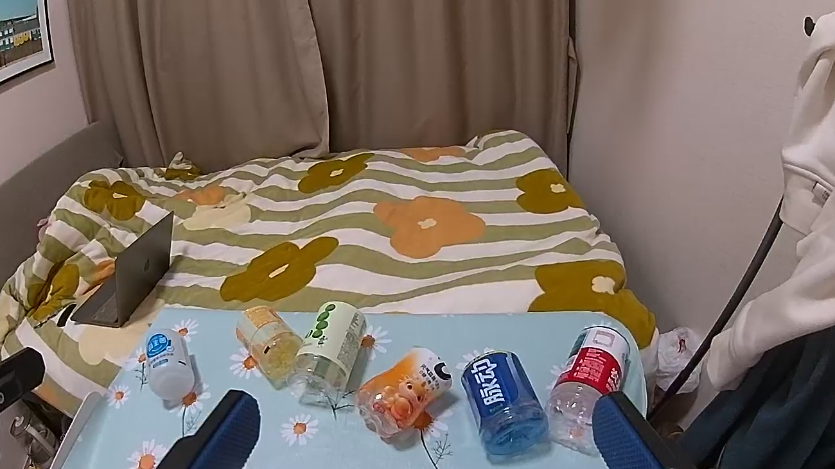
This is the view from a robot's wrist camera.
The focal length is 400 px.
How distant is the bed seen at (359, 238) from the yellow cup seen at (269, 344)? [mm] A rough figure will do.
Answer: 567 mm
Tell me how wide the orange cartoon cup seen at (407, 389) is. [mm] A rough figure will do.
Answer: 52 mm
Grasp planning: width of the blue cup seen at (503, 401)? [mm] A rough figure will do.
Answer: 60 mm
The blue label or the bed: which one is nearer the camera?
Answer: The blue label
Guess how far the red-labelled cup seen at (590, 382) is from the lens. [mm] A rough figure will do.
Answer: 345 mm
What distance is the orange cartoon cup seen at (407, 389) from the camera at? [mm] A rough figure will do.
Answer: 363 mm
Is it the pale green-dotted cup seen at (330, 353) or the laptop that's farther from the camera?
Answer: The laptop
